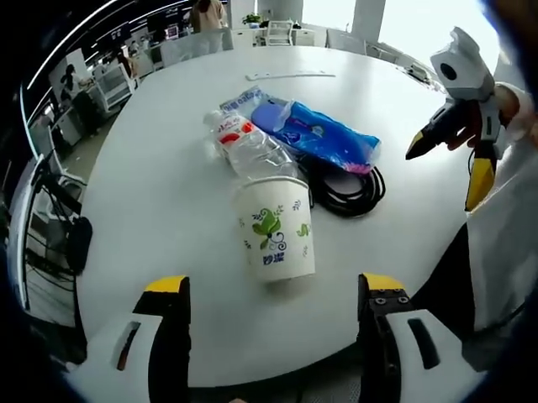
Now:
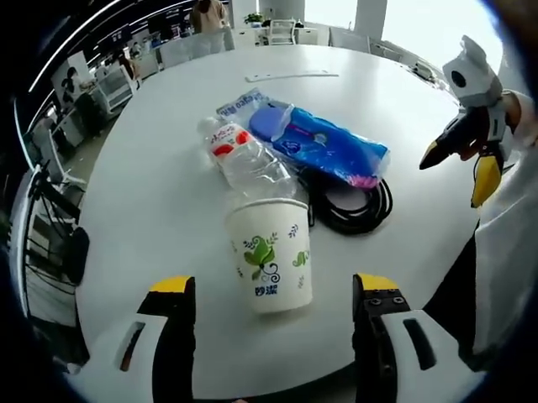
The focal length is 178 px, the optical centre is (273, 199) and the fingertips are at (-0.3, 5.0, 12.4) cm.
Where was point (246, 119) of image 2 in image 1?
[248, 114]
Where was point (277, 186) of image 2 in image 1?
[280, 170]
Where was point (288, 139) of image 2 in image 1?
[288, 130]
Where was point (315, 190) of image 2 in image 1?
[314, 176]
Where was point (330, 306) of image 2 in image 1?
[332, 283]
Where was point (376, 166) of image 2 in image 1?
[368, 155]
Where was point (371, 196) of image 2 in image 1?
[365, 183]
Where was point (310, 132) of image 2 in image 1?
[308, 124]
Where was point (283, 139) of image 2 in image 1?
[284, 130]
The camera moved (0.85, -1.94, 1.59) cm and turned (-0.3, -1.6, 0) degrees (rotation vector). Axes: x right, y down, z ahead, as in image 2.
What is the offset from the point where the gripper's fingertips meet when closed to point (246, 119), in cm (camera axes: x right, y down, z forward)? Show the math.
Same point in image 1: (248, 114)
Lens distortion: small
With the camera's turn undone = (248, 114) rotated by (0.3, 1.6, 0) degrees = (253, 113)
Parallax in x = 253 - 246 = 7 px, too small to triangulate
Depth ≈ 28.0 cm
Right of the camera ≈ -4.7 cm
Down from the camera ≈ -13.7 cm
From the fingertips = (right, down, depth) - fingertips = (-4.7, -13.7, 28.0) - (-0.3, 5.0, 12.4) = (-4.4, -18.7, 15.6) cm
Would closing now pinch that exact spot? no
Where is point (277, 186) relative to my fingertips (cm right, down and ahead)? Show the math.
Same point in image 1: (280, 170)
Lens distortion: small
With the camera's turn undone = (280, 170) rotated by (0.3, 1.6, 0) degrees = (285, 169)
Parallax in y = 169 - 186 = -17 px
Pixels from centre = 169 - 199 = -30 px
Depth = (focal length · move down - pixels from centre · move ahead) / parallax = (178 · (-1.94) - (-30) · 1.59) / (-17) = (-345.32 - (-47.7)) / (-17) = -297.62 / (-17) = 17.5 cm
Right of the camera = (x - centre x) · depth / focal length = (277 - 273) · 17.5 / 178 = 0.4 cm
Down from the camera = (y - centre y) · depth / focal length = (186 - 199) · 17.5 / 178 = -1.3 cm
From the fingertips = (right, down, depth) - fingertips = (0.4, -1.3, 17.5) - (-0.3, 5.0, 12.4) = (0.7, -6.3, 5.1) cm
Would closing now pinch that exact spot? no
